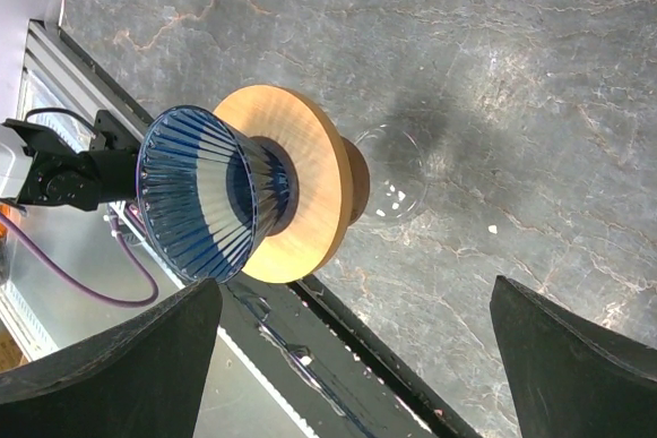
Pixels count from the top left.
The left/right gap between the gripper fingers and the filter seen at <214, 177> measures 9 centimetres left.
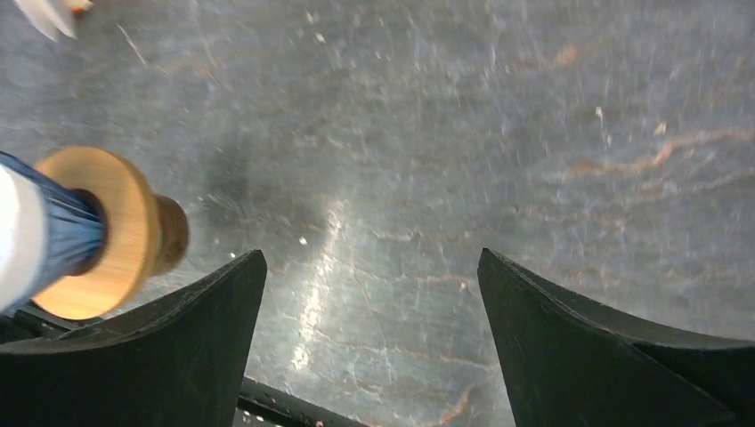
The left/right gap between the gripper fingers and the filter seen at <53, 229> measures 17 centimetres left.
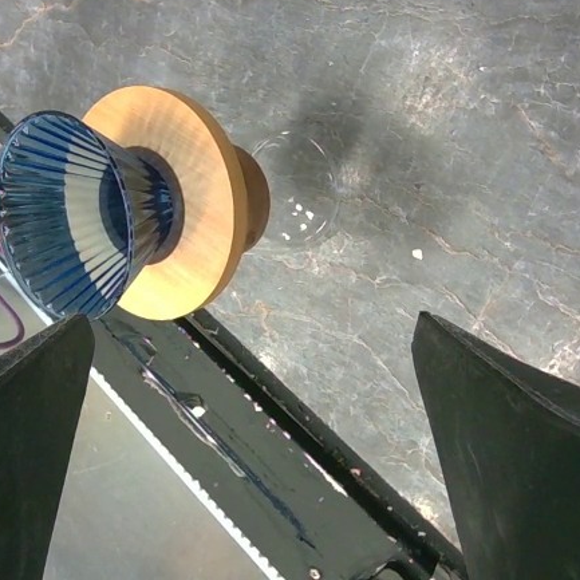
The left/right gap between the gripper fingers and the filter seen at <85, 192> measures 9 centimetres left.
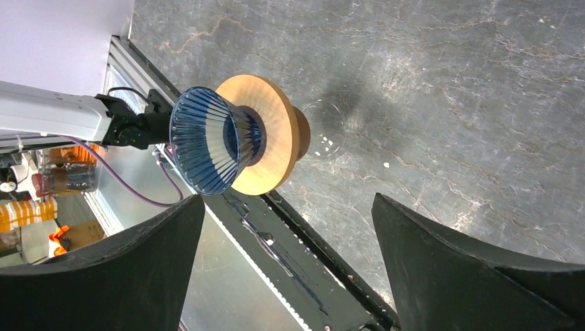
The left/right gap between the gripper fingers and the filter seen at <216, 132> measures 8 centimetres left.
